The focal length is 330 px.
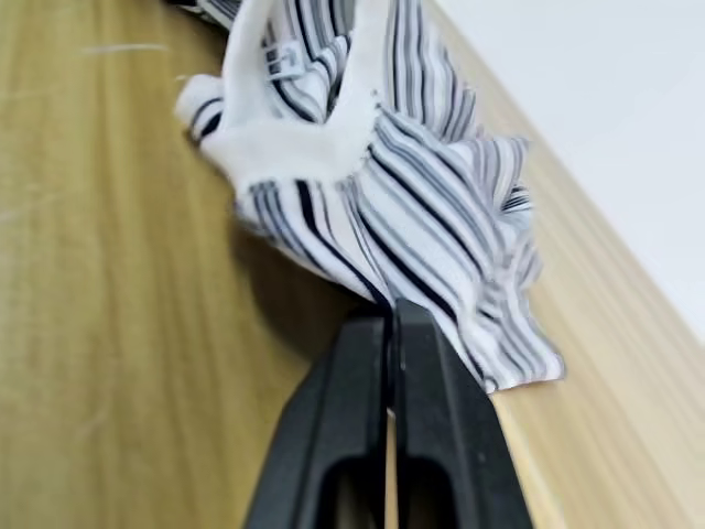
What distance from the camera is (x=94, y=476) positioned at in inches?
2.59

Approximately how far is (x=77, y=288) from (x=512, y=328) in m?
0.185

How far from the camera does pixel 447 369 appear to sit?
0.213ft

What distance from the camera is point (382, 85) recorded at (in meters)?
0.152

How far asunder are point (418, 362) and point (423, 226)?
0.076 meters

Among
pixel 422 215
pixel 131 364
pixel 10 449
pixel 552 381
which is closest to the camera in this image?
pixel 10 449

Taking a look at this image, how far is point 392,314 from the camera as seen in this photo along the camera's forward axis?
0.082m

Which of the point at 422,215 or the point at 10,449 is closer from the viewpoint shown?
the point at 10,449

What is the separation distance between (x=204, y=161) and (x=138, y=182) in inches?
1.03

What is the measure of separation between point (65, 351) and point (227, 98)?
8.9cm

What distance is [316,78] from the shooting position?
14.1 cm

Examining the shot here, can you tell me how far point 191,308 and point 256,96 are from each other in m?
0.079

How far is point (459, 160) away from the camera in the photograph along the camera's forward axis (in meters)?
0.149

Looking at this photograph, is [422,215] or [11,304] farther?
[422,215]

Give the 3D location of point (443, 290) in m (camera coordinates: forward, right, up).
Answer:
(0.128, 0.033, -0.003)

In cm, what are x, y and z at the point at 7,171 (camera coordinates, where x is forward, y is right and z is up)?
(8.6, -9.2, 2.9)

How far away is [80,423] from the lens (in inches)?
2.72

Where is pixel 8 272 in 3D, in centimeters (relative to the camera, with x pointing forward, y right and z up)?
(7.5, -7.9, 0.2)

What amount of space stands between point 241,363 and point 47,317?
0.044m

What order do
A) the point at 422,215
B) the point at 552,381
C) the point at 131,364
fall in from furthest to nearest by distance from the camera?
the point at 552,381, the point at 422,215, the point at 131,364

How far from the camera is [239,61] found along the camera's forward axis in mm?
119

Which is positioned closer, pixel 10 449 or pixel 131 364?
pixel 10 449

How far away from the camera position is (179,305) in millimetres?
93
